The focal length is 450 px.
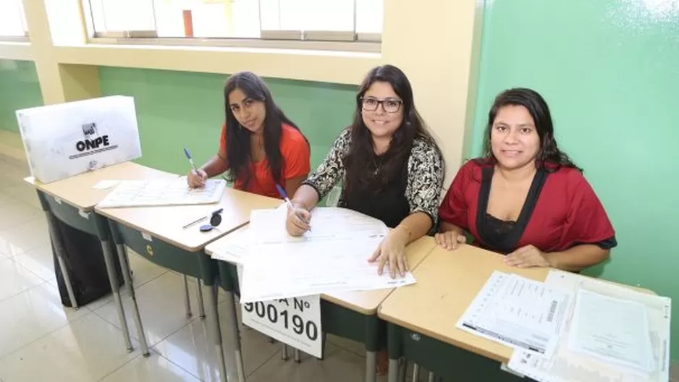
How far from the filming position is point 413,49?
1884mm

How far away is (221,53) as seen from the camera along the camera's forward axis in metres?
2.56

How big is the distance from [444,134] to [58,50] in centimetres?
312

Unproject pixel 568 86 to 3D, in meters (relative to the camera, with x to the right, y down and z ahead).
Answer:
(0.89, -0.40, 1.73)

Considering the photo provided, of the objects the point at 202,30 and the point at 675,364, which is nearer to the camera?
the point at 675,364

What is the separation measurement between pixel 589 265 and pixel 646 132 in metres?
0.59

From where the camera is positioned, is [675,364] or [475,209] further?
[675,364]

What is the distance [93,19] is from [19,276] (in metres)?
2.00

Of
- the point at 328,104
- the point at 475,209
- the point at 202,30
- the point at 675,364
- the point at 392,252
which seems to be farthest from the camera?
the point at 202,30

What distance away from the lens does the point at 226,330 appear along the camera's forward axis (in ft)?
7.39

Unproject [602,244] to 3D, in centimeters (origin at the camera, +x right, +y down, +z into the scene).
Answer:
(84, 17, 142)

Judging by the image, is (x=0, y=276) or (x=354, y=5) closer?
(x=354, y=5)

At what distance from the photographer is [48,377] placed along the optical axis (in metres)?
1.95

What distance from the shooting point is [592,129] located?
1.73 meters

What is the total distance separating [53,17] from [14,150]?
2254 mm

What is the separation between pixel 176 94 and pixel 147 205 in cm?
154

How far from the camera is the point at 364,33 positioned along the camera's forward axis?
7.49 ft

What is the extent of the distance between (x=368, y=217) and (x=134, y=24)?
266cm

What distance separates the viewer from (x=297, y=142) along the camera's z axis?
2088 mm

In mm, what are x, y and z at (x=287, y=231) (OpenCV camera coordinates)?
(-175, 136, 1491)

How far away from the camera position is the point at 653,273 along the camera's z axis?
177 centimetres

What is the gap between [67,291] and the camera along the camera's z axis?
2398mm

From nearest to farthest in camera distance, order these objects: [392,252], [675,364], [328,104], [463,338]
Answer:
[463,338], [392,252], [675,364], [328,104]
